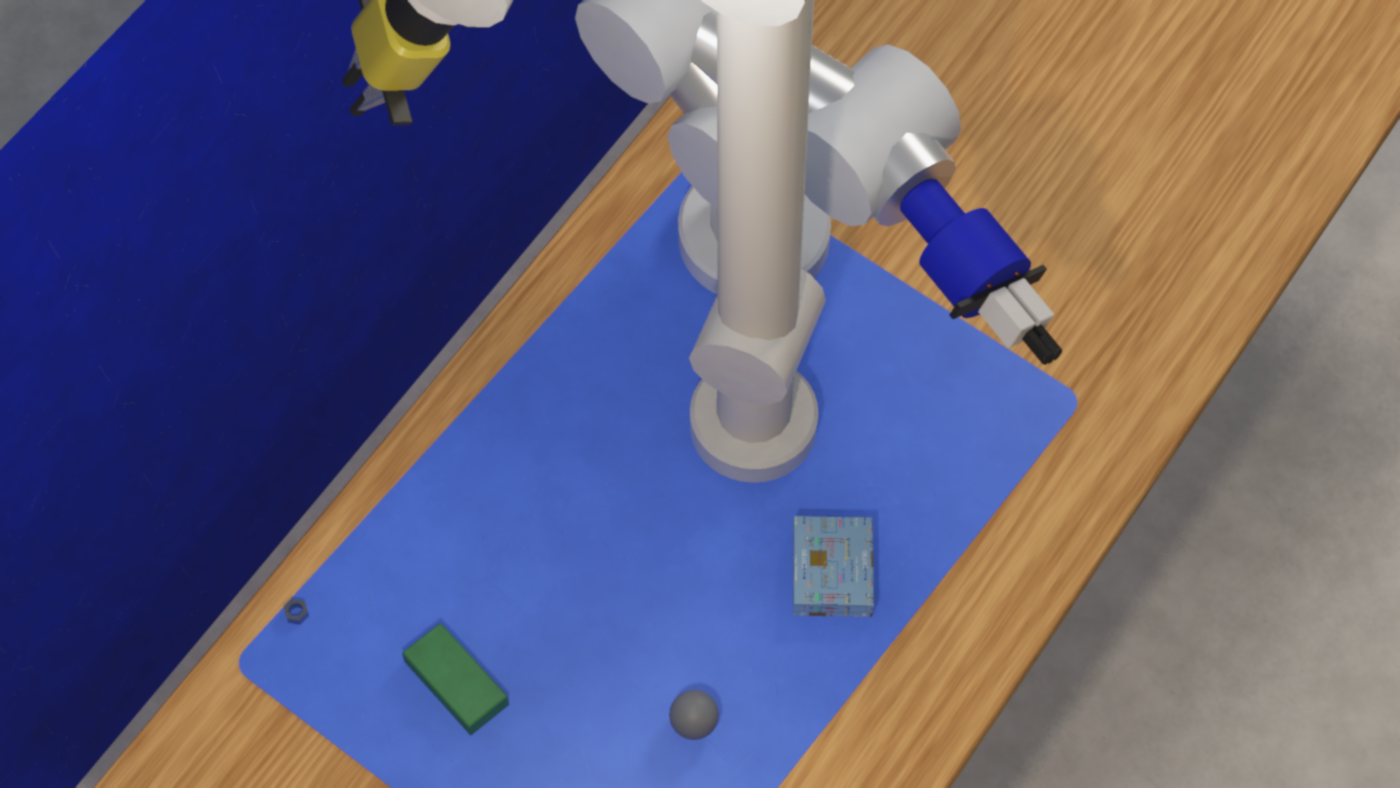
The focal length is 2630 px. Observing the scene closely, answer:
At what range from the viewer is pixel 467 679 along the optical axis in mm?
2267

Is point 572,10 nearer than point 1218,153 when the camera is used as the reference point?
No

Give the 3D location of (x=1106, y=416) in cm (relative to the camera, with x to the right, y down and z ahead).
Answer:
(37.4, 2.1, 241.9)

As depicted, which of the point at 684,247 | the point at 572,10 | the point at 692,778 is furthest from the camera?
the point at 572,10

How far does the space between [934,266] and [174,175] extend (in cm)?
70.7

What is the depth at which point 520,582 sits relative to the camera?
233.6 cm

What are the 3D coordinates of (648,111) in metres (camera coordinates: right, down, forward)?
(-0.066, -0.362, 3.372)

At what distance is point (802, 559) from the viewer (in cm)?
231.8

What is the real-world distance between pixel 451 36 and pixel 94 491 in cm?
60.3

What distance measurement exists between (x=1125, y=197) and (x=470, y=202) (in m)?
0.846

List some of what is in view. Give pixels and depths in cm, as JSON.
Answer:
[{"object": "block", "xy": [455, 679], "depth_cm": 226.7}, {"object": "nut", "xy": [293, 605], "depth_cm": 231.8}]

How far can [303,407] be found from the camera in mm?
2934

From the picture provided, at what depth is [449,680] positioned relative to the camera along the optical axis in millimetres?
2267

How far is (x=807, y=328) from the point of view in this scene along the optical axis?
7.333 ft

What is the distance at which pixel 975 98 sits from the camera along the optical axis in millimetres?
2587

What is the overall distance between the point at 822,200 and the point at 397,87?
0.423 metres

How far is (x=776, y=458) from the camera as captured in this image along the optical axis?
92.77 inches
